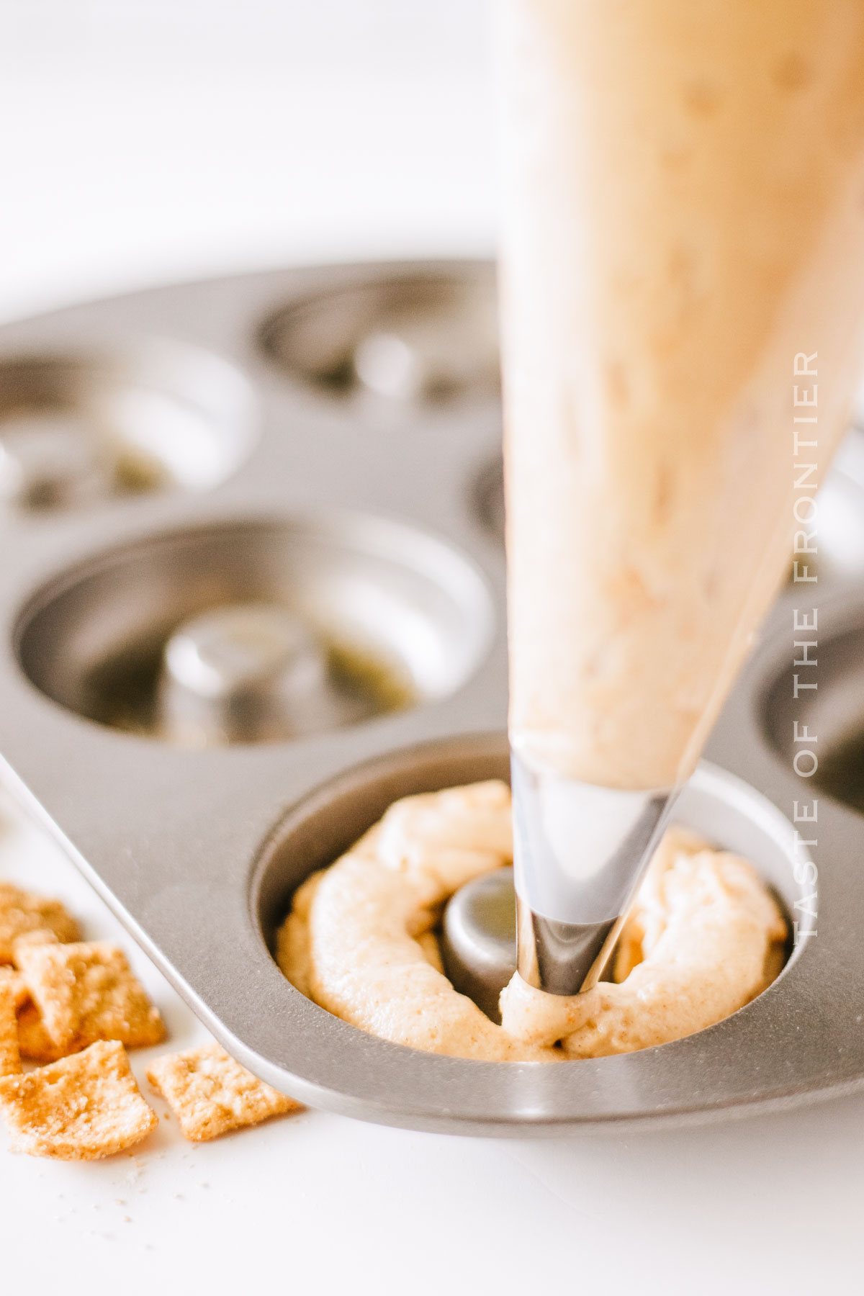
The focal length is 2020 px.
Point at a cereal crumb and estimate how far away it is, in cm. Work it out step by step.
Location: (214, 1093)
Endpoints: (147, 1073), (298, 1109)
Size in the image = √((298 - 147)² + (1109 - 1073)²) = 155 px
Physical size ≈ 2.3 cm
Distance = focal length · physical size / size in the image = 2020 · 2.3 / 155 = 30.0 cm
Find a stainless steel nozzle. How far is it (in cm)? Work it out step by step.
Location: (575, 871)
Endpoints: (557, 993), (588, 783)
Size in the image = √((588 - 557)² + (993 - 783)²) = 212 px
Physical size ≈ 2.8 cm
Distance = focal length · physical size / size in the image = 2020 · 2.8 / 212 = 26.7 cm
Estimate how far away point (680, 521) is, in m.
0.227
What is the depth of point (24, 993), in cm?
31.3
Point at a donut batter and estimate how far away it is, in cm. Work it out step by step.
Location: (468, 839)
Endpoints: (281, 928), (783, 959)
Size in the image = √((783 - 281)² + (959 - 928)²) = 503 px
Physical size ≈ 7.9 cm
Distance = focal length · physical size / size in the image = 2020 · 7.9 / 503 = 31.7 cm
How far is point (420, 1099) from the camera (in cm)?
27.7
